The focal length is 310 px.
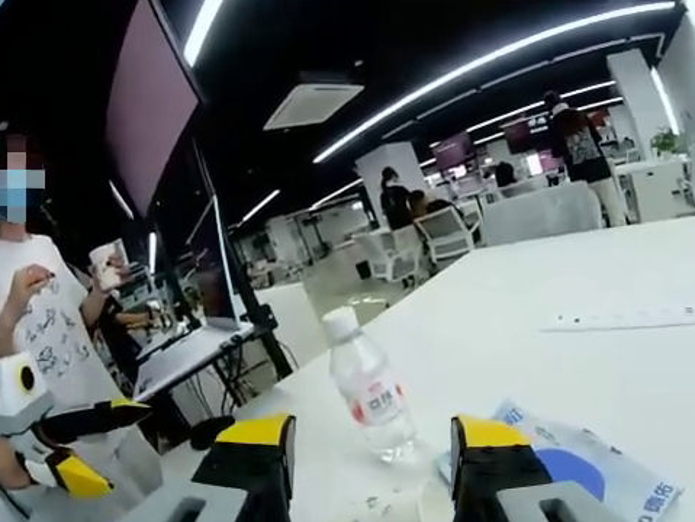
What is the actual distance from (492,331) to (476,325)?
51 millimetres

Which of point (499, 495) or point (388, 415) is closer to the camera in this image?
point (499, 495)

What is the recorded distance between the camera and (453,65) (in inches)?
130.83

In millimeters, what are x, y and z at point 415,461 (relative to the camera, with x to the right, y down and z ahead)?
(69, 211, 265)

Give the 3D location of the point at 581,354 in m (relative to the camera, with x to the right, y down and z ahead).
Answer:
(0.302, 0.117, 0.297)

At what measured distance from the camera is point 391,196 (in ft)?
11.44

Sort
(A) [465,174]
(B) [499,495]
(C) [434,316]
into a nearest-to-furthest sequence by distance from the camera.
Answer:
(B) [499,495] → (C) [434,316] → (A) [465,174]

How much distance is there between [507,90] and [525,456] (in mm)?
6066

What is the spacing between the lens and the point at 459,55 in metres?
3.14

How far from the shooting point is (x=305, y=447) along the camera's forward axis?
35.8 centimetres

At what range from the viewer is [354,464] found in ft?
0.96

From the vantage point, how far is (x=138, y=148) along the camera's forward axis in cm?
57.9

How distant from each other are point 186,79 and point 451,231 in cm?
279.7

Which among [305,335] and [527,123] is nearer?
[305,335]

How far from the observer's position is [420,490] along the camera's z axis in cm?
16.0

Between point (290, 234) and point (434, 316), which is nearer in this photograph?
point (434, 316)

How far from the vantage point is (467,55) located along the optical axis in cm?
313.5

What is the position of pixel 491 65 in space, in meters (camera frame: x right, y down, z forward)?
(2.108, -3.066, 3.612)

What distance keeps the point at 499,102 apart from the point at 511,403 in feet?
19.32

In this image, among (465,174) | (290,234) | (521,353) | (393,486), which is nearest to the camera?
(393,486)

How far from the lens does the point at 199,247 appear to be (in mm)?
671

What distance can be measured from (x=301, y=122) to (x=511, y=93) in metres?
3.83

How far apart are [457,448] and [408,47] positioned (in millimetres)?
3730
